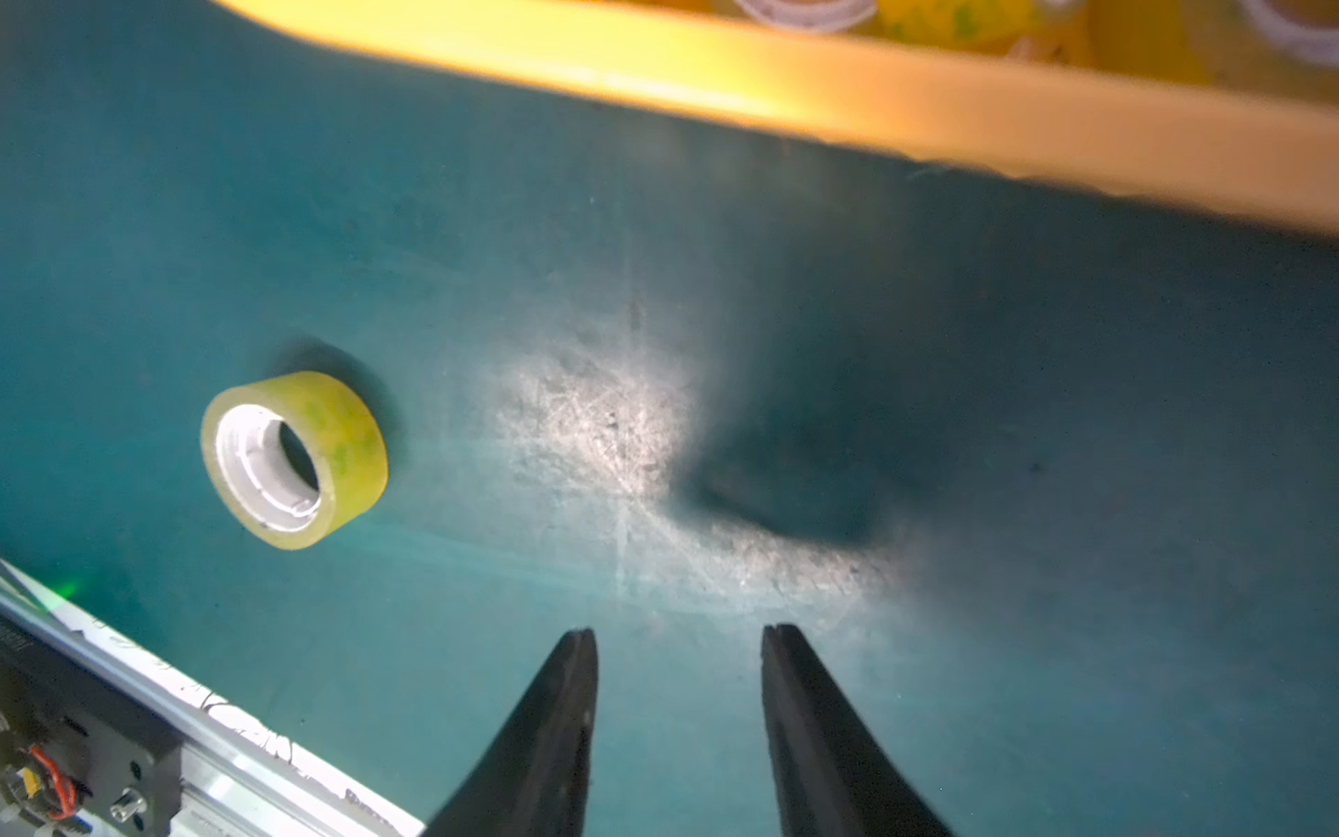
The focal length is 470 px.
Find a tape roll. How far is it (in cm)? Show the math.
Location: (290, 513)
Edges: (219, 493), (371, 414)
Span in the image = √((371 − 219)² + (493 − 414)²) = 171 px
Physical span ≈ 4.5 cm
Depth = focal length × physical span / span in the image = 470 × 4.5 / 171 = 12.4 cm
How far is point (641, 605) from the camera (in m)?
0.132
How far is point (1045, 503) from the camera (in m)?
0.101
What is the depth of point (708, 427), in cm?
11.4
